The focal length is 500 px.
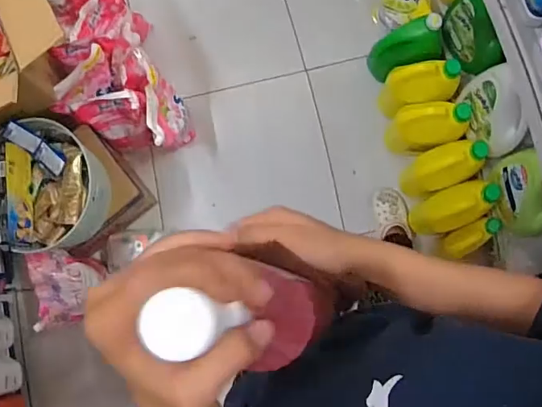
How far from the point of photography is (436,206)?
1212mm

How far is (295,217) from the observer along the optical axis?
1.342 ft

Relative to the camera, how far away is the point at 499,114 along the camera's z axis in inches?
43.55

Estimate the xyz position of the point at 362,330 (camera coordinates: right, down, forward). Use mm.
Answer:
(78, 104, 395)

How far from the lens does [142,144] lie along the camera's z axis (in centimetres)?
134.9

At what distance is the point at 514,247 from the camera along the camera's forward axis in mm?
1216

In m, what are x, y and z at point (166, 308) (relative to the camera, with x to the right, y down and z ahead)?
(-0.042, 0.045, 0.203)

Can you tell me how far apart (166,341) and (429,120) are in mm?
1079

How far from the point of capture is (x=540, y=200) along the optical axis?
109.0 centimetres

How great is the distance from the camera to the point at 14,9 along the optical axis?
2.820 feet

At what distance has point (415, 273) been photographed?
0.390 meters

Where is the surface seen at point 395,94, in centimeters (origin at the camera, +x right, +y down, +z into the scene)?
(34.4, -27.7, 130.2)

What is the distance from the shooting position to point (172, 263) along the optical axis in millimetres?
202
